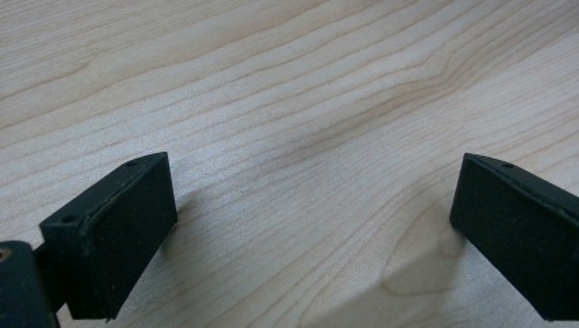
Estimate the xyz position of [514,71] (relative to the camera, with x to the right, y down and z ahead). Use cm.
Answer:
(9.3, -3.9, 12.2)

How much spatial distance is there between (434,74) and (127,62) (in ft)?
0.417

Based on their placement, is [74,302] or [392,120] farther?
[392,120]

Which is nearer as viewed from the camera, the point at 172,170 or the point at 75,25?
the point at 172,170

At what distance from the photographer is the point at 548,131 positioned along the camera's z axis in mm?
111

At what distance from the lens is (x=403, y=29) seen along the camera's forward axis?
13.2 centimetres

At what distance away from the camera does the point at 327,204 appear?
0.098m

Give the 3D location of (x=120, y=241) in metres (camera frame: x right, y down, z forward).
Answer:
(-0.036, 0.017, 0.063)

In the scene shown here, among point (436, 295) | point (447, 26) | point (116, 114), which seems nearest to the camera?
point (436, 295)

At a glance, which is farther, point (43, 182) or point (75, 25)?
point (75, 25)

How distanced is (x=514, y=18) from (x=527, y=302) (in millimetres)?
123

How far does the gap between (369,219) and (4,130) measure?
0.135 meters

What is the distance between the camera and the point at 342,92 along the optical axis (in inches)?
4.61

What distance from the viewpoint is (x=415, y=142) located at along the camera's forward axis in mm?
108

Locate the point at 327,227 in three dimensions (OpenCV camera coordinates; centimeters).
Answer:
(1.2, 2.0, 9.5)

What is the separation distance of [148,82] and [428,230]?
0.117 metres

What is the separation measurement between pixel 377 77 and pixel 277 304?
0.092 meters

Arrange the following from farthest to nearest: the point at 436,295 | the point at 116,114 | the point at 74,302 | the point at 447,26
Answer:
the point at 447,26 > the point at 116,114 > the point at 436,295 > the point at 74,302

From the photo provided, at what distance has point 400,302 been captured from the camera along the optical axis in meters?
0.086

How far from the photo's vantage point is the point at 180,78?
0.119 m

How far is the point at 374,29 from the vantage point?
0.431 ft

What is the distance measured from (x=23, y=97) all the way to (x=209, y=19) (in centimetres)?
8.0

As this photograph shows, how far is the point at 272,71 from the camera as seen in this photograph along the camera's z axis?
0.121 meters
